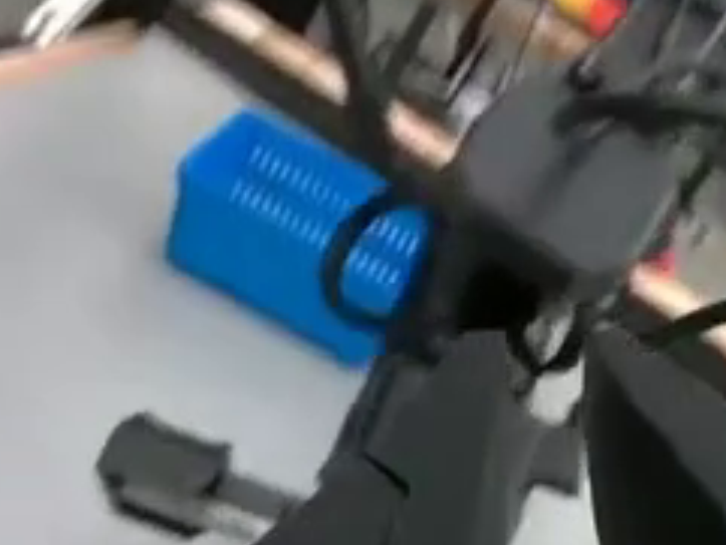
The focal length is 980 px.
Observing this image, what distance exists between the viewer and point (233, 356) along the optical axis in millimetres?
628

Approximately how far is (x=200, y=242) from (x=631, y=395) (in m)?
0.568

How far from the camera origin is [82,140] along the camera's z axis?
77.6 cm

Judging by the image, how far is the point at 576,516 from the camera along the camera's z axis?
0.654m

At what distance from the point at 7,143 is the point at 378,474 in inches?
27.44

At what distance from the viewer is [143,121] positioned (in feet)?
2.809

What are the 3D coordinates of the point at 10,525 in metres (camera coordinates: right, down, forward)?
(-0.145, 0.105, 0.434)

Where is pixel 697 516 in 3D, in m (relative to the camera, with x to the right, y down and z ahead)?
(0.024, 0.017, 0.068)

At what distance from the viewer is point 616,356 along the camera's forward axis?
96 millimetres

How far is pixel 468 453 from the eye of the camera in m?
0.076

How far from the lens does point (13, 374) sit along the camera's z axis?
0.514 meters

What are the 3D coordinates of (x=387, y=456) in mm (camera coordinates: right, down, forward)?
(2, 14, 77)

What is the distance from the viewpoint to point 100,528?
45.6 cm

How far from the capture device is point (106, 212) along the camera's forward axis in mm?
701
